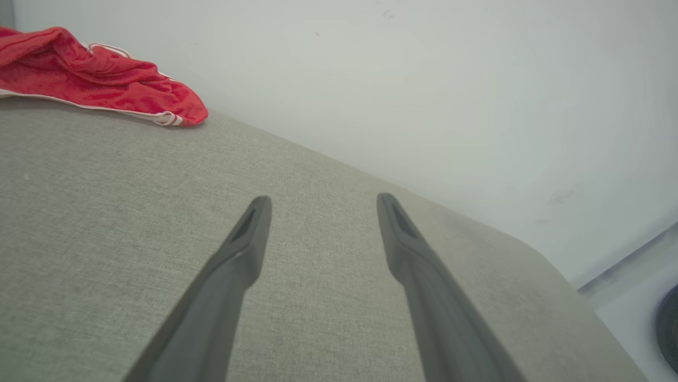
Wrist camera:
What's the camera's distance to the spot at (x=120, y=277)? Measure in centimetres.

Approximately 17.3 centimetres.

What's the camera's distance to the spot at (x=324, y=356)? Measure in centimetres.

Approximately 19.7 centimetres.

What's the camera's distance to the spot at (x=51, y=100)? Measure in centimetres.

Approximately 26.0 centimetres.

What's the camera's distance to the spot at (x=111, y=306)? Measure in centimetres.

Approximately 16.0 centimetres.

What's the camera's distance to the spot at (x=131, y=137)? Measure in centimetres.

Approximately 27.3 centimetres.

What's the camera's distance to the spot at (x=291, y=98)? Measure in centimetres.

Approximately 56.9 centimetres.

